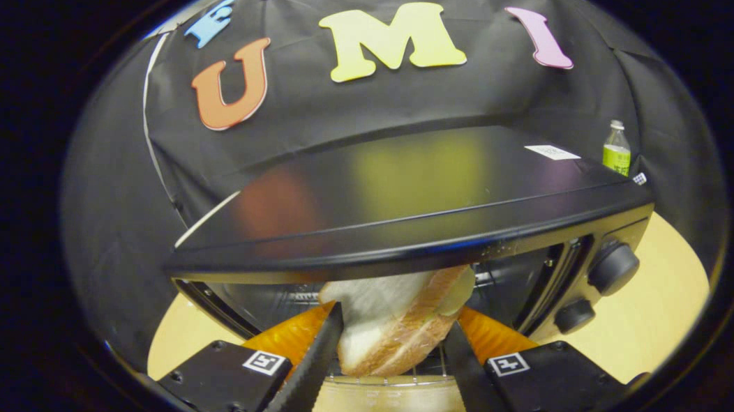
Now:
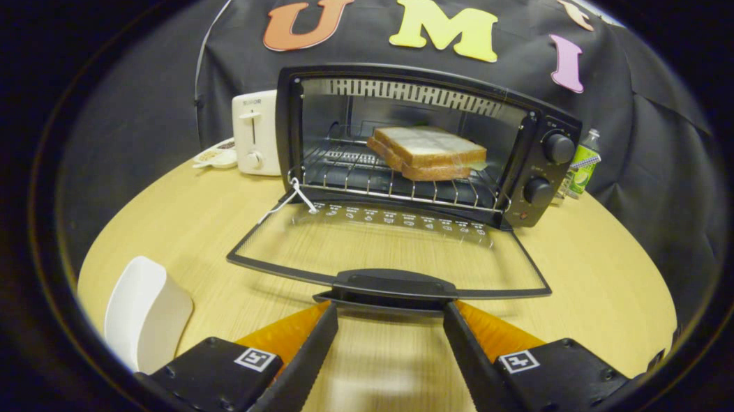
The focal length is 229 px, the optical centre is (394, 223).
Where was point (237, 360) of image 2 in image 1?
on the gripper
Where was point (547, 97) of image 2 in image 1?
[543, 83]
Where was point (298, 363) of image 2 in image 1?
on the gripper
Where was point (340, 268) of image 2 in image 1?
out of view
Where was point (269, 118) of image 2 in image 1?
hidden
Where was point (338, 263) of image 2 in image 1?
out of view
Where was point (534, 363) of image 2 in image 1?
on the gripper
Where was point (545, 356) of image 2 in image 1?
on the gripper
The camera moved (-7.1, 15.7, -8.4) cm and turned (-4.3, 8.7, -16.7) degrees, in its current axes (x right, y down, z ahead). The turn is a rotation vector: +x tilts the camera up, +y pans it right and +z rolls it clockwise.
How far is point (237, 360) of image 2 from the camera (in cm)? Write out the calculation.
In image 1: it moves with the camera, so can't triangulate
Depth ≈ 5.5 cm
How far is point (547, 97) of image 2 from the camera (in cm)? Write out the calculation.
In image 1: (543, 83)
Lens distortion: too large to triangulate
Depth ≈ 52.7 cm
